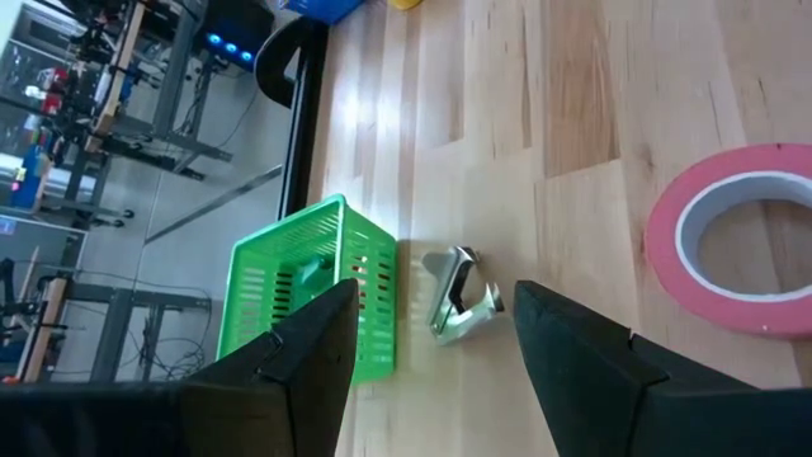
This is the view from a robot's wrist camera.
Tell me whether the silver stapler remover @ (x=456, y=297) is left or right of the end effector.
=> right
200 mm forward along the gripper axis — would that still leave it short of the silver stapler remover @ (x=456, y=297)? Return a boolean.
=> False
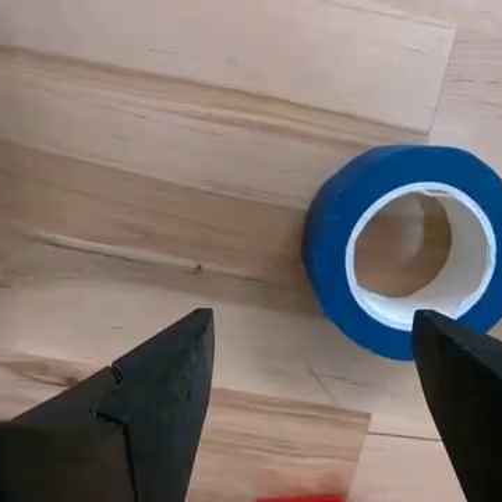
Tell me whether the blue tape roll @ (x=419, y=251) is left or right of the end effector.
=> right
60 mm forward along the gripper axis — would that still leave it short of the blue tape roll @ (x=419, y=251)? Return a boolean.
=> False
